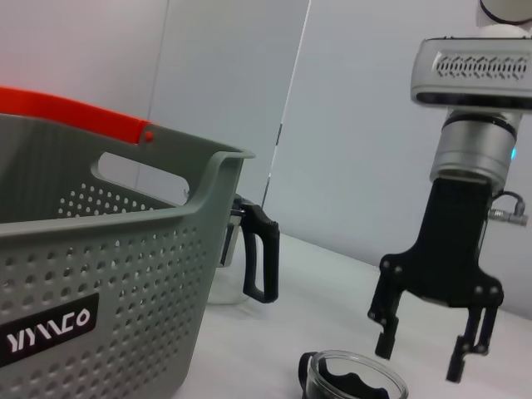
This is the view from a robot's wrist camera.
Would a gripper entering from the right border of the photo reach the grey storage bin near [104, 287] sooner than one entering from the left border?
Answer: No
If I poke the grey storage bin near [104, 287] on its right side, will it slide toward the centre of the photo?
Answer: No
